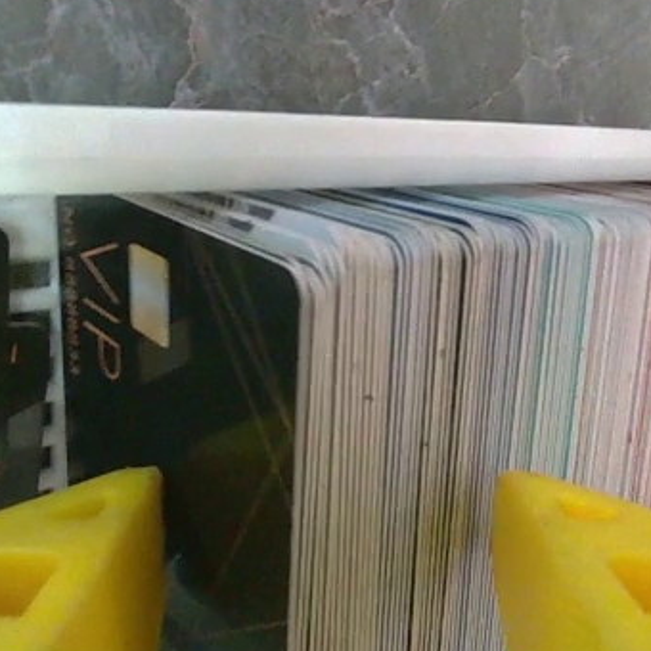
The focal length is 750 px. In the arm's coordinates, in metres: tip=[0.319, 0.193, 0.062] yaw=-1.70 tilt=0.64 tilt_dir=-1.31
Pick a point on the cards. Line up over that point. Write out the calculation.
Cards: pixel (479, 328)
Going straight down, the gripper lands at: (336, 507)
Offset right in the picture ≈ 0.012 m
Offset up in the picture ≈ 0.025 m
Picture right, in the arm's axes = (cos(yaw), sin(yaw)) = (cos(-1.70), sin(-1.70)) = (-0.129, -0.992)
Picture up, in the arm's axes = (-sin(yaw), cos(yaw)) = (0.992, -0.129)
Move = offset right * picture right + offset up * picture up = 0.012 * (-0.129, -0.992) + 0.025 * (0.992, -0.129) = (0.023, -0.015) m
New position = tip + move = (0.319, 0.193) + (0.023, -0.015) = (0.342, 0.178) m
Distance to move = sqrt(0.023^2 + (-0.015)^2) = 0.027 m
Lined up already (within 0.02 m)? 0.027 >= 0.02, so no
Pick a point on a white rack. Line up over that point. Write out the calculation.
White rack: pixel (288, 136)
Going straight down, the gripper lands at: (336, 507)
Offset right in the picture ≈ -0.004 m
Offset up in the picture ≈ 0.046 m
Picture right, in the arm's axes = (cos(yaw), sin(yaw)) = (cos(-1.70), sin(-1.70)) = (-0.129, -0.992)
Picture up, in the arm's axes = (-sin(yaw), cos(yaw)) = (0.992, -0.129)
Move = offset right * picture right + offset up * picture up = -0.004 * (-0.129, -0.992) + 0.046 * (0.992, -0.129) = (0.046, -0.002) m
New position = tip + move = (0.319, 0.193) + (0.046, -0.002) = (0.365, 0.191) m
Distance to move = sqrt(0.046^2 + (-0.002)^2) = 0.046 m
Lined up already (within 0.02 m)? 0.046 >= 0.02, so no
